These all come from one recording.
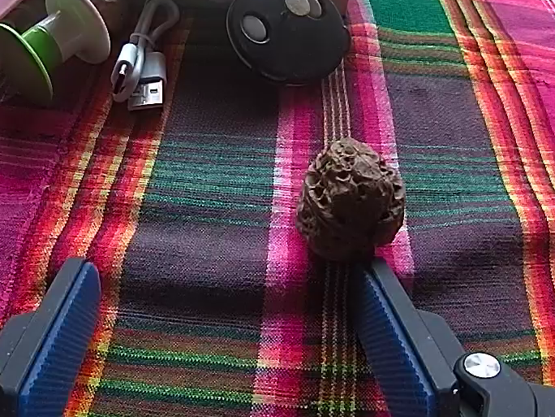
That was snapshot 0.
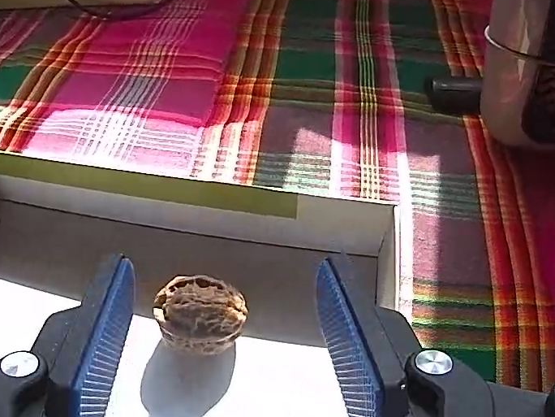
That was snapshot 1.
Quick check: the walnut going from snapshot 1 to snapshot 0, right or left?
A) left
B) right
B
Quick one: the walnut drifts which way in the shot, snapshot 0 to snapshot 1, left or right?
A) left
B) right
A
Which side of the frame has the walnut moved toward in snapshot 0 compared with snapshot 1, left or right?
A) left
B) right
B
